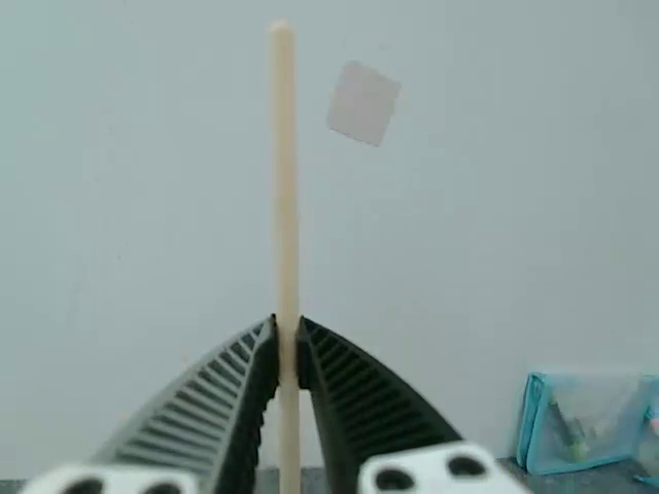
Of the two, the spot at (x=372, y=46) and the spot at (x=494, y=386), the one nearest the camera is the spot at (x=372, y=46).
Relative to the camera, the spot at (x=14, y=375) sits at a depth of 35.4 cm.
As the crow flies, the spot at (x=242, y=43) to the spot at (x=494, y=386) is 43.6 cm.
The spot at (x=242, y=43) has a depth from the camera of 34.2 cm.
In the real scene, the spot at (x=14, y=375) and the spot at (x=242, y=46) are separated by 30.1 cm, point to point.
